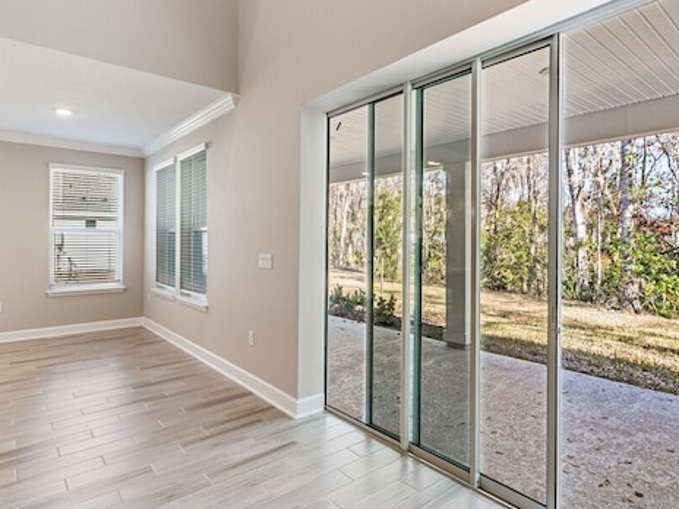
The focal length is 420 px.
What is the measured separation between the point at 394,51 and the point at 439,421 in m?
2.16

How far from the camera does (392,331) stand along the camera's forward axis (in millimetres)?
2815

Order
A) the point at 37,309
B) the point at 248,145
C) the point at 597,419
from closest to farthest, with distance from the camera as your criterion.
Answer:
the point at 597,419 < the point at 248,145 < the point at 37,309

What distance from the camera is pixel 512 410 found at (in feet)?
7.94

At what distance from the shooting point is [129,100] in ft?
13.1

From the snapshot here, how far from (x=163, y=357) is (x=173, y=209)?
1.81 meters

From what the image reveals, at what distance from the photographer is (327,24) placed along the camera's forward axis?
2762mm

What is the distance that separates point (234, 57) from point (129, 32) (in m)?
0.85

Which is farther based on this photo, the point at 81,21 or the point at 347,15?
the point at 81,21

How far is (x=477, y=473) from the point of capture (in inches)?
88.5

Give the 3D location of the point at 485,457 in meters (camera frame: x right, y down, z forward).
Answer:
(0.81, 1.12, 2.34)

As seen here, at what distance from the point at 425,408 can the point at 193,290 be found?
324 cm

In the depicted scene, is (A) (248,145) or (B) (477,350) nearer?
(B) (477,350)

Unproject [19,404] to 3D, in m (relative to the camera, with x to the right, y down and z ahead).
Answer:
(-2.45, 1.15, 3.45)

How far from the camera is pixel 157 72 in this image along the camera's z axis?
3411mm

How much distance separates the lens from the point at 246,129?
3.78m

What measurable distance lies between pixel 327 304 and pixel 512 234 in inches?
65.1

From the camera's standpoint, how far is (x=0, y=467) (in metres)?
2.55

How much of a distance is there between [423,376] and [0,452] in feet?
8.52

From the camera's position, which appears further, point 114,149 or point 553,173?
point 114,149

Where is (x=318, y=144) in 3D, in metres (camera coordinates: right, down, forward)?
(-0.15, -0.84, 3.19)

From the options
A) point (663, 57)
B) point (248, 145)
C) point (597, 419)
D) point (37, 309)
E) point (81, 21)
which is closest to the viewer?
point (663, 57)

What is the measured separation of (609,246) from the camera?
182cm
